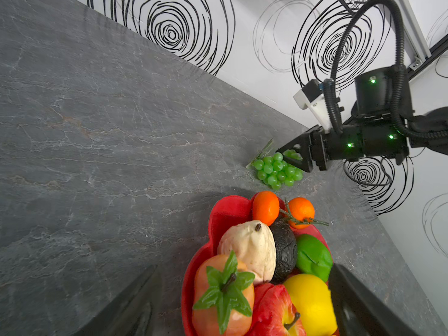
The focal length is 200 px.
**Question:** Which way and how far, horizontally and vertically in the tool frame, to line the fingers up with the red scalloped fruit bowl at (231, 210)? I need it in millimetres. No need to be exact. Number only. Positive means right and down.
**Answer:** [-17, 83]

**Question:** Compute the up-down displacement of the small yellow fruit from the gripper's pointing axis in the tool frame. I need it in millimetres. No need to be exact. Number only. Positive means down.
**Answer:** 143

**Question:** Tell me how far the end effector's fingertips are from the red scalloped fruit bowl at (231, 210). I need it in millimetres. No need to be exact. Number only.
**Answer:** 163

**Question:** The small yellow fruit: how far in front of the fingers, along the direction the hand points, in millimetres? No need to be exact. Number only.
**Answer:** 80

